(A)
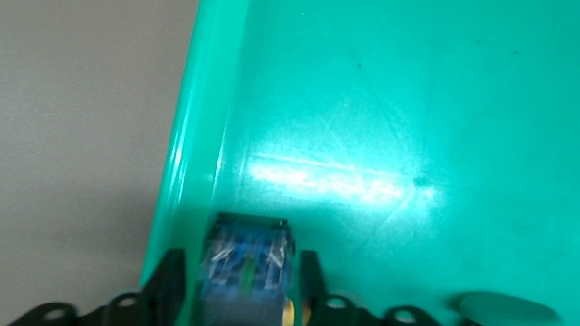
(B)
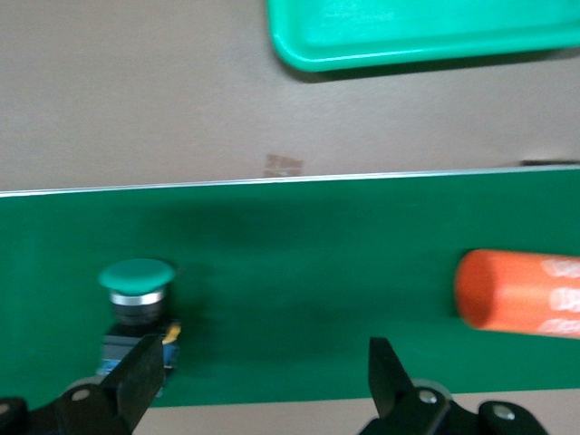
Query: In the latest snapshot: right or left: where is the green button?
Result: left
